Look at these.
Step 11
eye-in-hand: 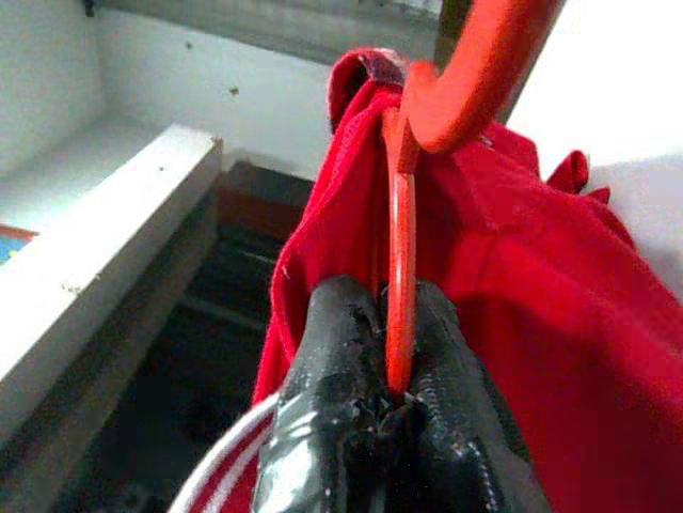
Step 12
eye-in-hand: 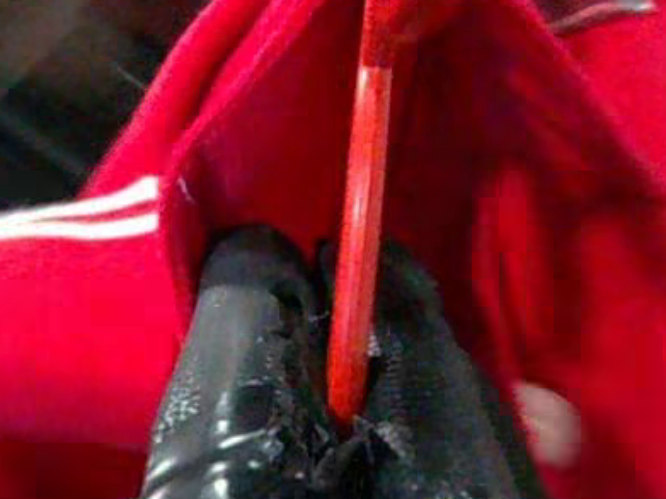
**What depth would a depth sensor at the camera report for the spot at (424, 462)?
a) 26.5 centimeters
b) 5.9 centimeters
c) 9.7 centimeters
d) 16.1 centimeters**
b

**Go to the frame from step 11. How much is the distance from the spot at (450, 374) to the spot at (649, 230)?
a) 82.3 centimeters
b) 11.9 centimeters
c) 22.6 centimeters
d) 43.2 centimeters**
c

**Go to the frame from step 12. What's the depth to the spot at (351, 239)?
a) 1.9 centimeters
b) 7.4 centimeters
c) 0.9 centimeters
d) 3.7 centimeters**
b

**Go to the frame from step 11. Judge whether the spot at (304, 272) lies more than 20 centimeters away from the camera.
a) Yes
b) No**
b

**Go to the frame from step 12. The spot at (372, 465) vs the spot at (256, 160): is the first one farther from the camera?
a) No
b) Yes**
a

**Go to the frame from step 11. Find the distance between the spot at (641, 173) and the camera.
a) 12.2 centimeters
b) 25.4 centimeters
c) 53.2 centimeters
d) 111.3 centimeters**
b

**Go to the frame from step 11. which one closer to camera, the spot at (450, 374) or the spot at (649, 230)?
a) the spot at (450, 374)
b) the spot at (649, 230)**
a

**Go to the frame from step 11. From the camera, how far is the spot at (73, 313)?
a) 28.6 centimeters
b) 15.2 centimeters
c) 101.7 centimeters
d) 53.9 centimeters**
c

